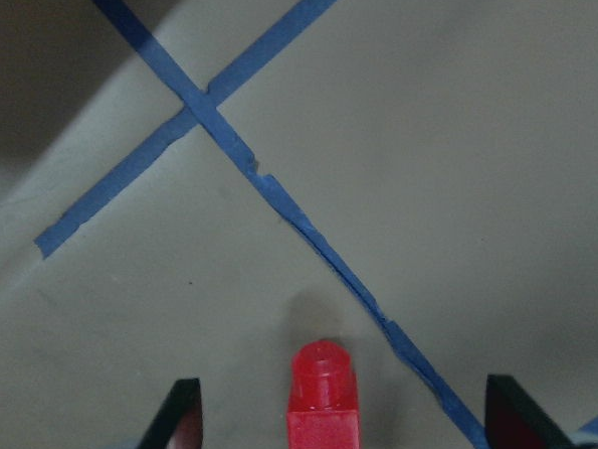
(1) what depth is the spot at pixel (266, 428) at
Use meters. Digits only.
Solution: 0.236
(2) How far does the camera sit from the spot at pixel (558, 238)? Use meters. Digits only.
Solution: 0.202
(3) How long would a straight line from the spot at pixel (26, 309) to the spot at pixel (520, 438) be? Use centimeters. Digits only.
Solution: 22.2
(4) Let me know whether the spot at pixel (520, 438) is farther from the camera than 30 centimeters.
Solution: no
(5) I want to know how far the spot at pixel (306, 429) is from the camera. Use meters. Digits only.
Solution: 0.198
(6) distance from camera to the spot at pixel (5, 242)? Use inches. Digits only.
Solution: 8.9
